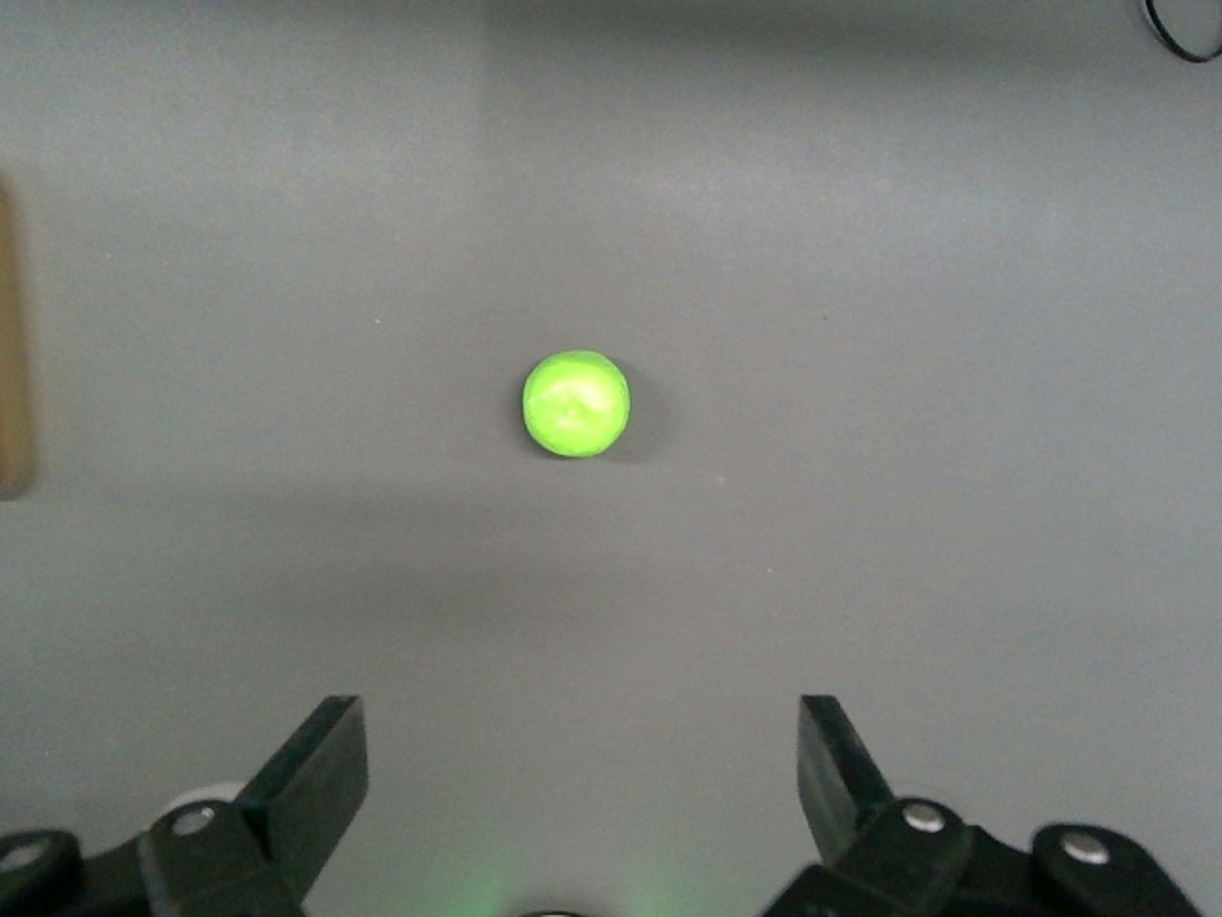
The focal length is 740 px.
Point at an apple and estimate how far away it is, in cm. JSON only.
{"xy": [575, 402], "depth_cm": 51.3}
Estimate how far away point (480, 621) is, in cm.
61.8
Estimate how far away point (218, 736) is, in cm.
64.3
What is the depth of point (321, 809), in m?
0.131
